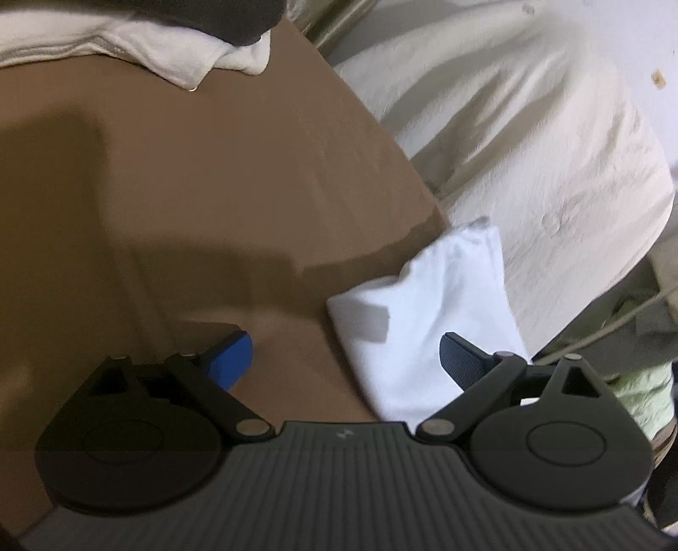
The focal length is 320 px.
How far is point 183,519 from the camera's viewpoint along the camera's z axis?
3.6cm

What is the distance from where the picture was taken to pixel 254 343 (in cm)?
13.4

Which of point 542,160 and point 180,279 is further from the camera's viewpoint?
point 542,160

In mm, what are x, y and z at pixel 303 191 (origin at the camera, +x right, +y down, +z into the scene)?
(-28, -61, 219)

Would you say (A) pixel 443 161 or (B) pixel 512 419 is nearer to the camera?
(B) pixel 512 419

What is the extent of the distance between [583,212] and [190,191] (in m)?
0.647

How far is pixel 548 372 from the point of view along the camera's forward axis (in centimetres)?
8.1

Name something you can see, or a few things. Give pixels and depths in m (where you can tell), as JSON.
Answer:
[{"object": "folded white garment", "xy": [432, 305]}, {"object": "cream duvet", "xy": [530, 127], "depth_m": 0.440}]

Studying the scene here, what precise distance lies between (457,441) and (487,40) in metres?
0.691

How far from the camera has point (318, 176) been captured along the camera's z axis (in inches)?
9.66

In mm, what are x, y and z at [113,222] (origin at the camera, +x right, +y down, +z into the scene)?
(-96, -23, 106)

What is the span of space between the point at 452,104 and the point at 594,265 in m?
0.436

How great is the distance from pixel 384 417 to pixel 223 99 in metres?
0.244

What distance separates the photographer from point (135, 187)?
120 mm

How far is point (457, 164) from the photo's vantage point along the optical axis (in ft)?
1.667

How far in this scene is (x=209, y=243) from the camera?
0.461 feet

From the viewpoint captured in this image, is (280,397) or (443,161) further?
(443,161)

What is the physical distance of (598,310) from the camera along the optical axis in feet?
2.241
